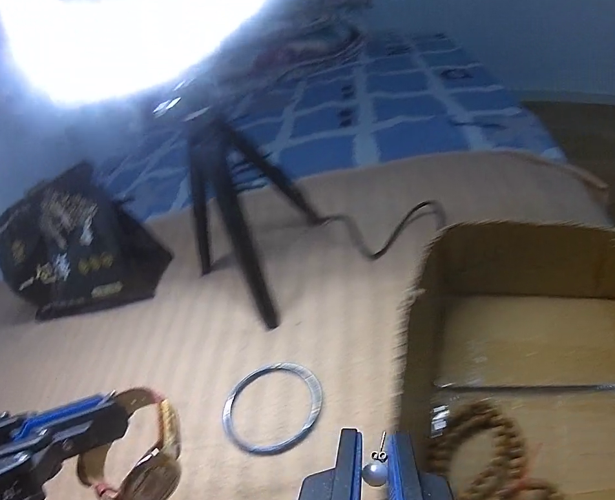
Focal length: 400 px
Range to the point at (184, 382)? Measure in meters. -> 0.300 m.
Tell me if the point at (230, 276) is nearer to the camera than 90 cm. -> Yes.
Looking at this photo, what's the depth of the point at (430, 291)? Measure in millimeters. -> 239 mm.
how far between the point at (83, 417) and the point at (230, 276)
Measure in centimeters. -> 24.2 cm.
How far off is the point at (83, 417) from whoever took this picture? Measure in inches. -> 6.0 in.
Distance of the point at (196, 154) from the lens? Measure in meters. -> 0.298 m.
